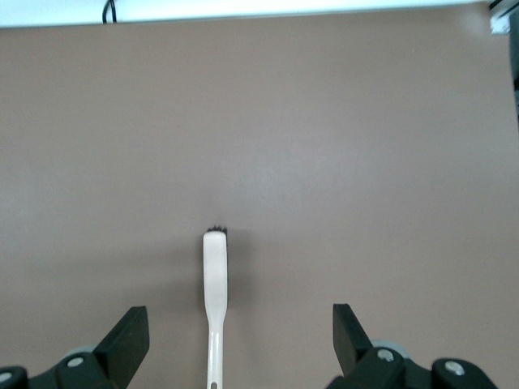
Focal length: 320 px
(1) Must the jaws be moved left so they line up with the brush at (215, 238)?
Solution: yes
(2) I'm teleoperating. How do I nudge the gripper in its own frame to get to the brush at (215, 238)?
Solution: left 61 mm / down 51 mm / forward 346 mm
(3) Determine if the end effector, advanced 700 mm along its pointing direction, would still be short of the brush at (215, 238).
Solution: no
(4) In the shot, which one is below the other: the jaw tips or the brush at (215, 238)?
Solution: the jaw tips
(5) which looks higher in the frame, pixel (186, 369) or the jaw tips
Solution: the jaw tips
